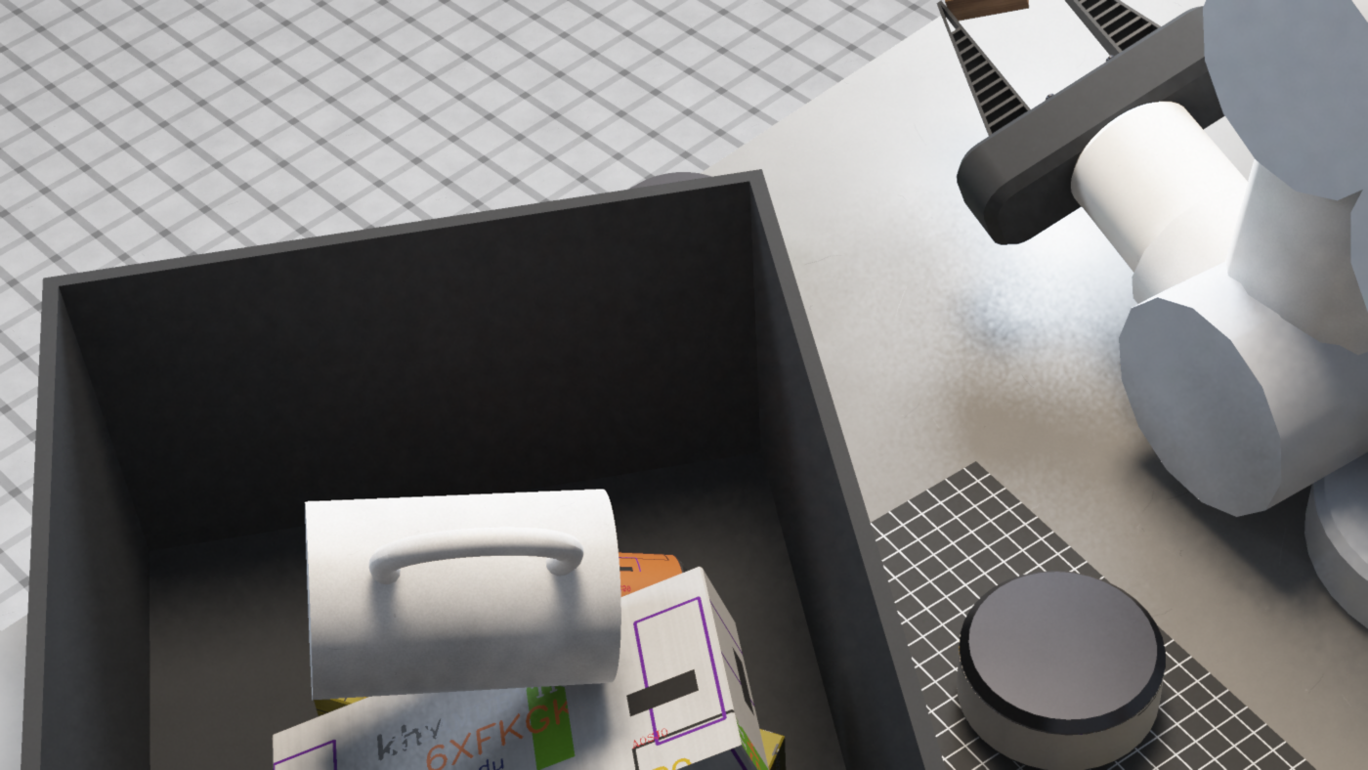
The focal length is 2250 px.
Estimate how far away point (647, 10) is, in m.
2.75
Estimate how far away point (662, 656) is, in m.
0.86
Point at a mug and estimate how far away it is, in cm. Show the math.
Pixel: (462, 593)
Opposite edges: (308, 600), (620, 587)
Apparent span = √((620 − 308)² + (600 − 587)²) = 312 px
True span ≈ 11.2 cm
Depth = focal length × true span / apparent span = 2250 × 11.2 / 312 = 80.8 cm
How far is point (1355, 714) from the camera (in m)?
0.94
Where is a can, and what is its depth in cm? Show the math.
Pixel: (1060, 670)
Opposite edges: (958, 670), (1164, 670)
Apparent span = 1164 − 958 = 206 px
True span ≈ 8.4 cm
Depth = focal length × true span / apparent span = 2250 × 8.4 / 206 = 91.7 cm
